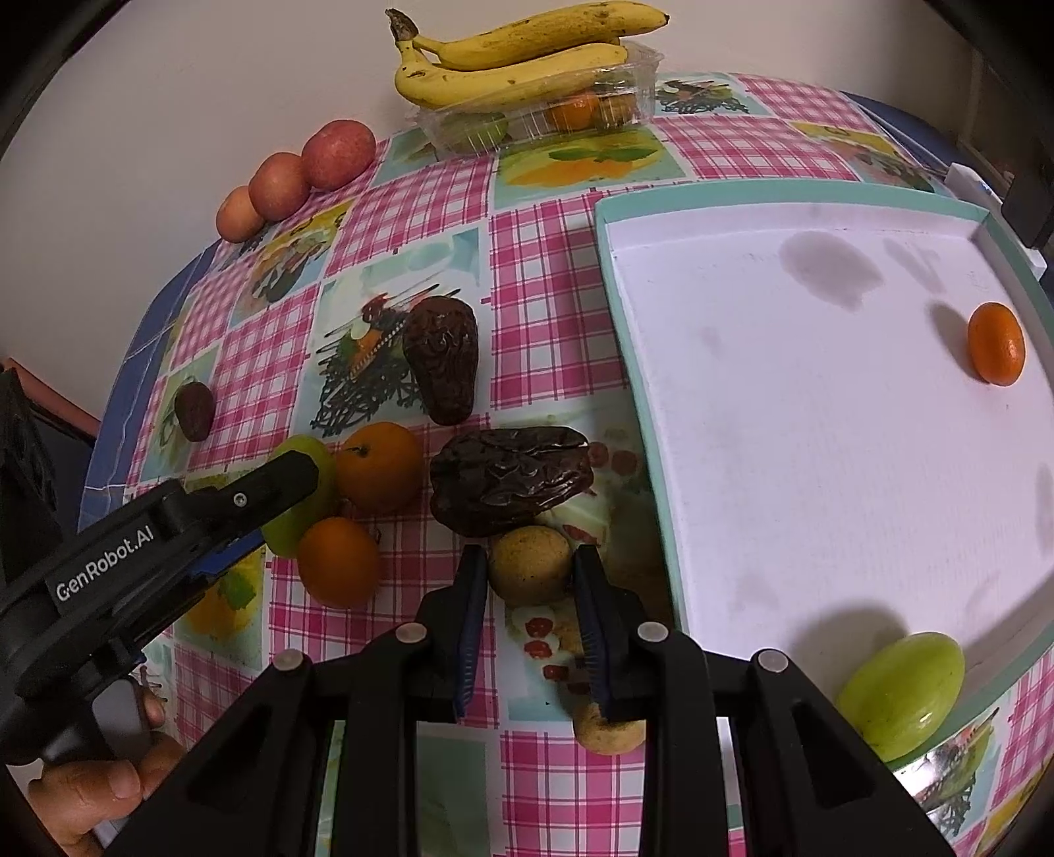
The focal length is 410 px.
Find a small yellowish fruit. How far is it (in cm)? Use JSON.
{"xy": [531, 564], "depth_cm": 11.5}
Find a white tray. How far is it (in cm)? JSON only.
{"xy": [791, 422], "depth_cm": 12.3}
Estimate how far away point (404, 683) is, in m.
0.066
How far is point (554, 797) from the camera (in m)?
0.105
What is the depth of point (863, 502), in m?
0.106
